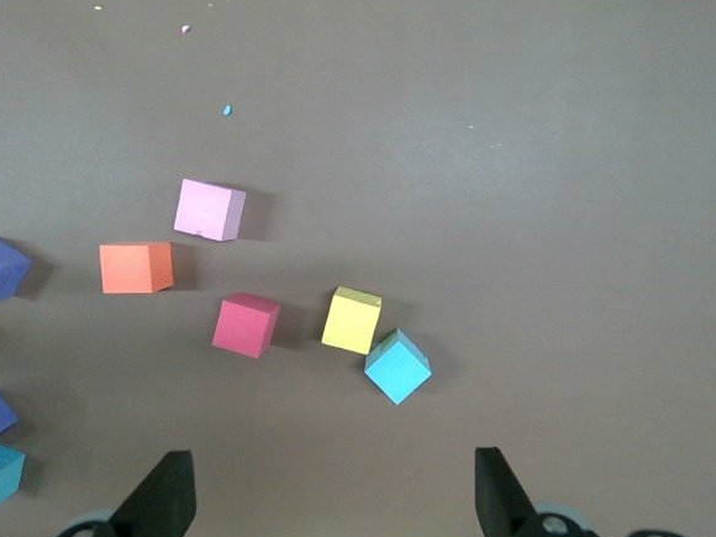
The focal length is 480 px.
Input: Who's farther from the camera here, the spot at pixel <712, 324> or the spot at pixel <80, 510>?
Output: the spot at pixel <80, 510>
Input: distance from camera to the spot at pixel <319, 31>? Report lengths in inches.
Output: 23.1 in
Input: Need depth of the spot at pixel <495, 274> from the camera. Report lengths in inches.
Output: 24.0 in
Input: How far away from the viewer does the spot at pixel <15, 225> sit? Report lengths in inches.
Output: 25.5 in
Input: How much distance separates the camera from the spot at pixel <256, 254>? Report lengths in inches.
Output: 24.9 in
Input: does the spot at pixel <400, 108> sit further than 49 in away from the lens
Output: no
